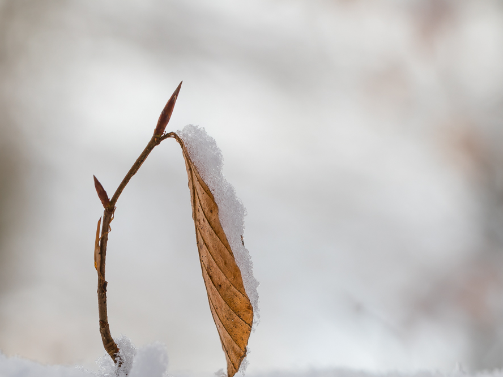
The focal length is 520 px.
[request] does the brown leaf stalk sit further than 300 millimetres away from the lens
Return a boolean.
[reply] False
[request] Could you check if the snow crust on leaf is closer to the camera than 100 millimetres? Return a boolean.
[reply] False
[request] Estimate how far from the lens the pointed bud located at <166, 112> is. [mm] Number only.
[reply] 149
